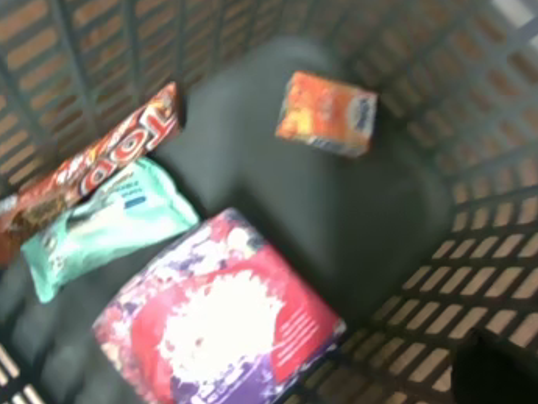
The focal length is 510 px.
**Along the approach direction, how far must the gripper still advance to reach the teal packet?**
I'd say 9.5 inches.

**gripper to the teal packet: go left or go right?**
Left for the teal packet.

